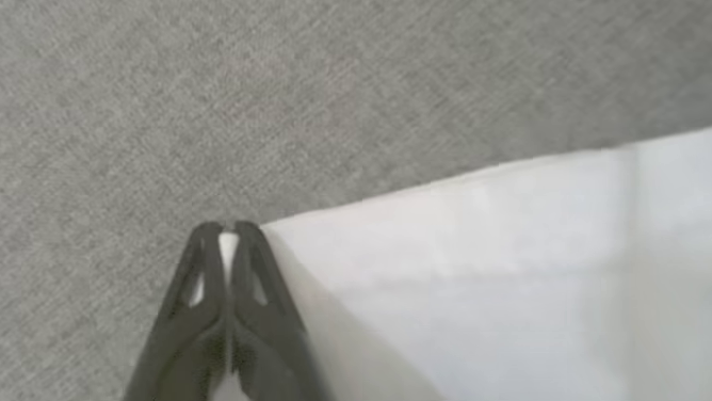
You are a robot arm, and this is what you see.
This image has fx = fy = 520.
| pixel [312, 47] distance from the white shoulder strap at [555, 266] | 64 mm |
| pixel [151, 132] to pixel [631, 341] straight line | 102 mm |
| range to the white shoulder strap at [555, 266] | 109 mm |
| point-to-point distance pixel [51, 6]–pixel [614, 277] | 133 mm |
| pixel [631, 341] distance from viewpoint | 111 mm |
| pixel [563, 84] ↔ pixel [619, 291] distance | 41 mm |
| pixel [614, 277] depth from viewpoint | 112 mm |
